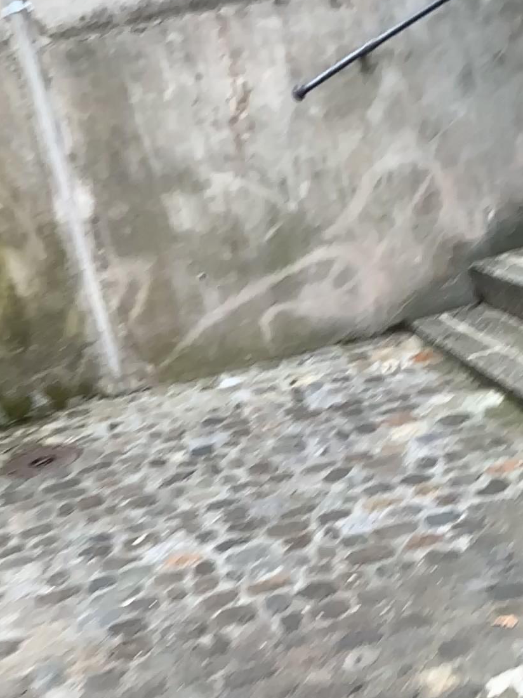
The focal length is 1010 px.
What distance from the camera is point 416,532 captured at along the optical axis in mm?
2410

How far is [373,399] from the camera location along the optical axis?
323cm

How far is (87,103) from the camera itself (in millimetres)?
3781

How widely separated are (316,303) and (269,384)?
56 cm

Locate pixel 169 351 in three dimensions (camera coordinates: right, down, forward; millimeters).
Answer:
(-354, 12, 3940)

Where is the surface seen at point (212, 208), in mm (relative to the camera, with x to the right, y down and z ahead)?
(-184, -527, 3885)

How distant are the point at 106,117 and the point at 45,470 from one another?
135 centimetres

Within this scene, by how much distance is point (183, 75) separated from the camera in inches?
150

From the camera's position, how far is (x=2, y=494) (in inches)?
123

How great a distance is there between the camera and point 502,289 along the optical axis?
12.3 feet

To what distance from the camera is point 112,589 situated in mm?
2463

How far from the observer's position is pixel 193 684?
2.03m

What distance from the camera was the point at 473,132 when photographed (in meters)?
3.94

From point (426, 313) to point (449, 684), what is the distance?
226 cm

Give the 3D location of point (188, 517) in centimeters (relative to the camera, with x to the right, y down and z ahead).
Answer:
(-20, 46, 274)
